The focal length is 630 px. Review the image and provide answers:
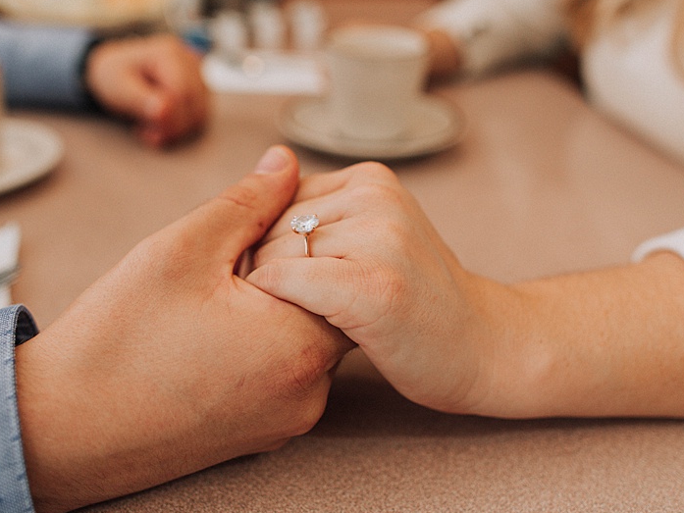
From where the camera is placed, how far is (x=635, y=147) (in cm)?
79

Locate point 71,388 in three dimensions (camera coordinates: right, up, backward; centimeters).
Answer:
(-14, -7, -32)

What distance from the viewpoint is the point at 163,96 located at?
0.74 metres

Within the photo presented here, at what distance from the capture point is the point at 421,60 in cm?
69

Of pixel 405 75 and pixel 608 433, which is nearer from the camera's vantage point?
pixel 608 433

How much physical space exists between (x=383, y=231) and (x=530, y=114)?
0.60 meters

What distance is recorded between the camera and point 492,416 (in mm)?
398

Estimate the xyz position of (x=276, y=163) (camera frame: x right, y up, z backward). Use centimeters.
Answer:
(-5, 7, -46)

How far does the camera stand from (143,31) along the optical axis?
119 centimetres

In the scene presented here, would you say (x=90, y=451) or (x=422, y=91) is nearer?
(x=90, y=451)

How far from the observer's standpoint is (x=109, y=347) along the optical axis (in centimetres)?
33

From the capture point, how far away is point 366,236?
372 mm

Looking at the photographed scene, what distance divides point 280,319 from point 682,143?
610 millimetres

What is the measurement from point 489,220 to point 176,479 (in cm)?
39

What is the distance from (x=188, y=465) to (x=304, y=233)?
0.15 meters

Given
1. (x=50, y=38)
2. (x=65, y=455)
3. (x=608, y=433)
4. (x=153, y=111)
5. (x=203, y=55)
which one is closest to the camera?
(x=65, y=455)

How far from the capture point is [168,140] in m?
0.76

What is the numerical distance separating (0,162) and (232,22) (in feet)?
1.88

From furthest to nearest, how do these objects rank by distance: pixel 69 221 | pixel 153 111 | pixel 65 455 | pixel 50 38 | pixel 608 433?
pixel 50 38 > pixel 153 111 > pixel 69 221 > pixel 608 433 > pixel 65 455

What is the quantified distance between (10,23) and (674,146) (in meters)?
0.98

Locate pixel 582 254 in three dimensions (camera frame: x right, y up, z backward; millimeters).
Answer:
(213, 2, -569)

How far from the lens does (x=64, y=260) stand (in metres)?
0.52

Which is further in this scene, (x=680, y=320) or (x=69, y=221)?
(x=69, y=221)
